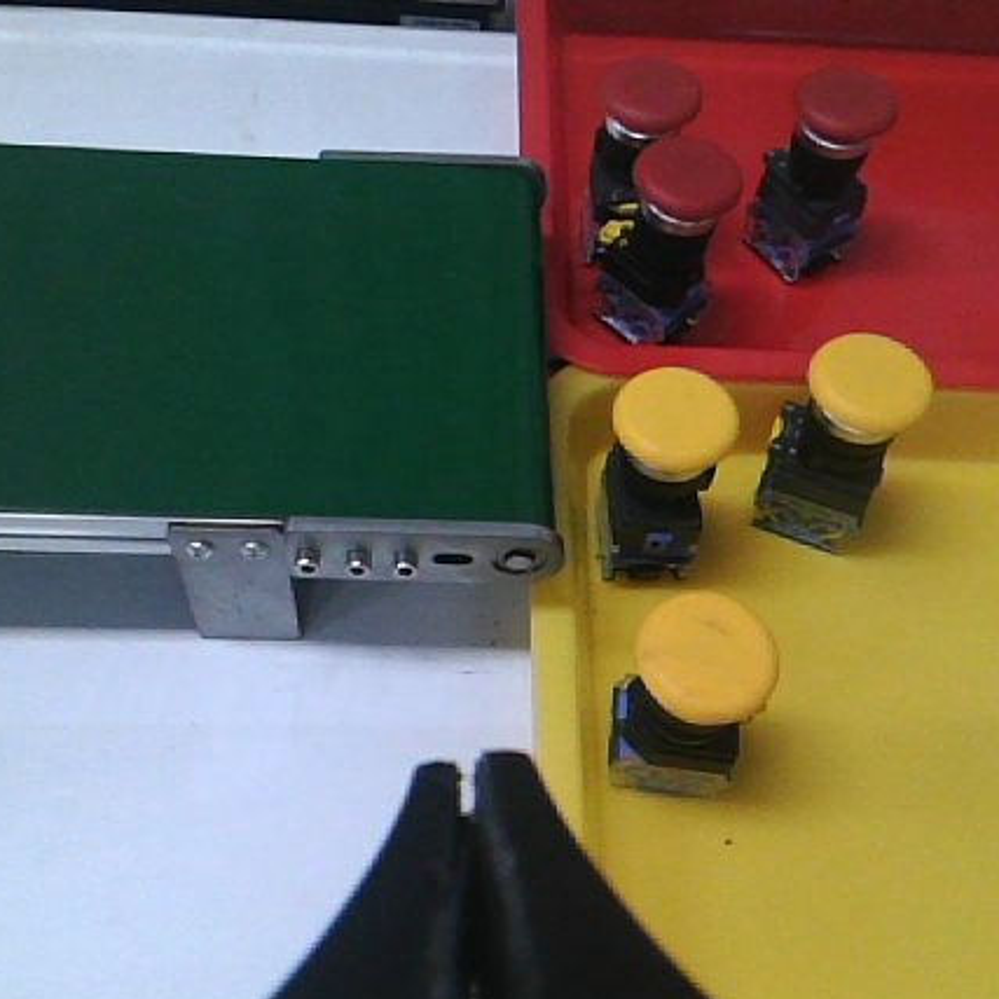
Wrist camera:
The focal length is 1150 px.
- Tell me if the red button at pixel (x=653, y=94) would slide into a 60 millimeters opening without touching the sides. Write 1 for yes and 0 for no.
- 1
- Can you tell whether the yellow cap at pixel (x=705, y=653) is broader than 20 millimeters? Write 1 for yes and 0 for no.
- 1
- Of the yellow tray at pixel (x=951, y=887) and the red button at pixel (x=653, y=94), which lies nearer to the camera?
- the yellow tray
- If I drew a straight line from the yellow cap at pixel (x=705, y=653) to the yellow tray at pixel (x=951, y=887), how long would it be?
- about 118 millimeters
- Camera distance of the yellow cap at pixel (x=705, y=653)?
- about 303 millimeters
